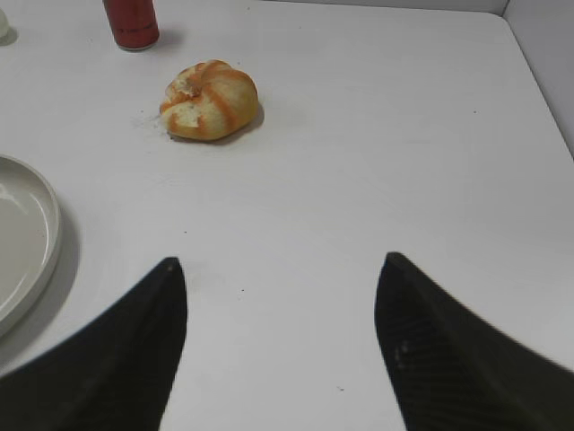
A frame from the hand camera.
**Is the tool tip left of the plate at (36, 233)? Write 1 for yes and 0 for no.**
0

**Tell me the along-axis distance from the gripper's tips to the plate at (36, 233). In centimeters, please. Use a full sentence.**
The approach-axis offset between the TCP and the plate at (36, 233) is 23.8 centimeters.

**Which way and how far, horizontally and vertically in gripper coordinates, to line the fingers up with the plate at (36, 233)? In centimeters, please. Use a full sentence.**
Aligning the claw with the plate at (36, 233) in the gripper's frame takes 20.8 centimeters left and 11.0 centimeters down.

